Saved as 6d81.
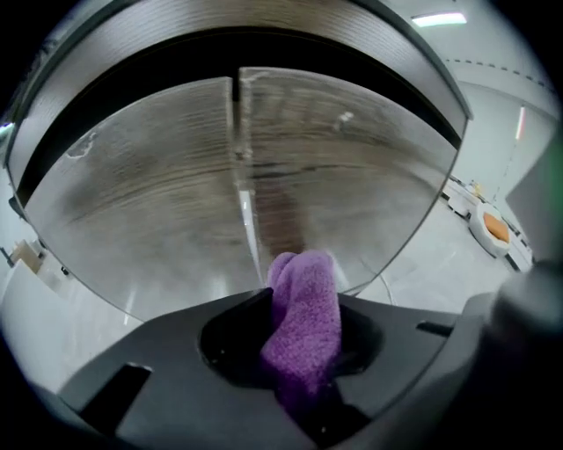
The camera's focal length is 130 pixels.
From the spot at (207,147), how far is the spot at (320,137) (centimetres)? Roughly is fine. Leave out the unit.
7
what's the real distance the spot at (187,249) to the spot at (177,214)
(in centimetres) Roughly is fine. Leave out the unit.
4
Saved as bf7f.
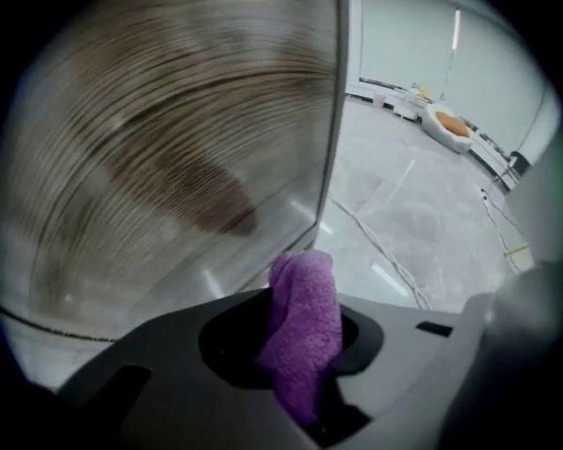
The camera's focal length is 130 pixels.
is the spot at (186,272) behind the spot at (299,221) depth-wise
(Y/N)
N
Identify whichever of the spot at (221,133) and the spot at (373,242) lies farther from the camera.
spot at (373,242)
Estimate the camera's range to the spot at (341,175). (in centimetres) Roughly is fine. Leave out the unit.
66
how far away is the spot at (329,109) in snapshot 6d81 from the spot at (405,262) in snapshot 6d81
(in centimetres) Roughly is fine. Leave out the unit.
105
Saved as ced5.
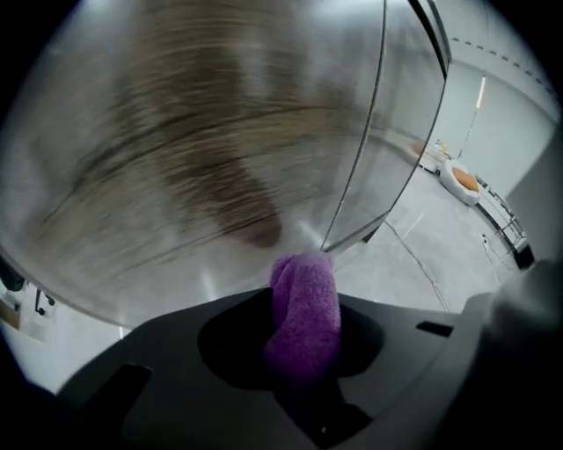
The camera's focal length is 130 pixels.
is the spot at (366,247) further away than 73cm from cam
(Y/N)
N
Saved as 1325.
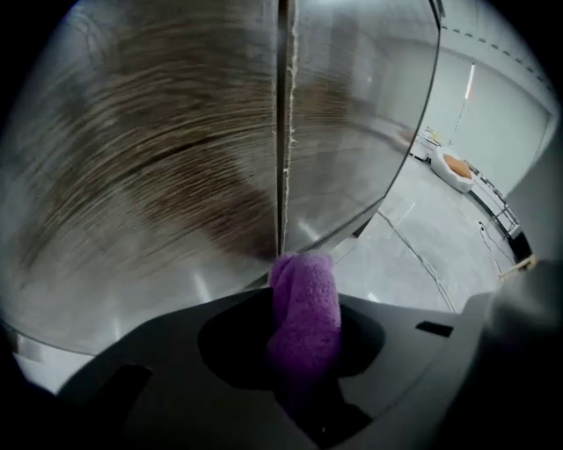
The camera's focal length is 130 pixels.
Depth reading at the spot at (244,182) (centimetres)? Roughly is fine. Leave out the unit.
7
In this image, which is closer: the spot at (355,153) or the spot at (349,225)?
spot at (355,153)
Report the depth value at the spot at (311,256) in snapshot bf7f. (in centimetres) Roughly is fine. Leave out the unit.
10
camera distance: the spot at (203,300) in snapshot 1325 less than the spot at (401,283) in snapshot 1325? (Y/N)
Y
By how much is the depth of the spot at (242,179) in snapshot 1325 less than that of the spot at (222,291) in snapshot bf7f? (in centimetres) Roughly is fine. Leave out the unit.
11
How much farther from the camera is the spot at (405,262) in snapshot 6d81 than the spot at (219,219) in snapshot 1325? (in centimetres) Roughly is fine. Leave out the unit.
62
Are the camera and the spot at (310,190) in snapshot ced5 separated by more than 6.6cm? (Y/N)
Y
